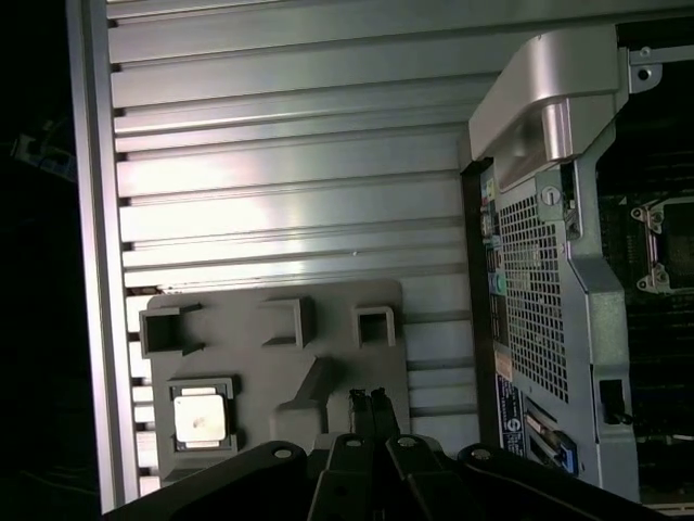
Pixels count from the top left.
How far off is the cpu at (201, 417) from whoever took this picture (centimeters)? around 35.2cm
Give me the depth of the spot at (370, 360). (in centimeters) around 36.0cm
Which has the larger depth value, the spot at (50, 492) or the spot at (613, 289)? the spot at (50, 492)
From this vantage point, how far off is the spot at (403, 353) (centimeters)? around 35.8cm
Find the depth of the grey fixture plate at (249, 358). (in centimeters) around 36.4cm
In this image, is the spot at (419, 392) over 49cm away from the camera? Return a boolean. false
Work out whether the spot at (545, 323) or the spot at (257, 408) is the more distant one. the spot at (257, 408)
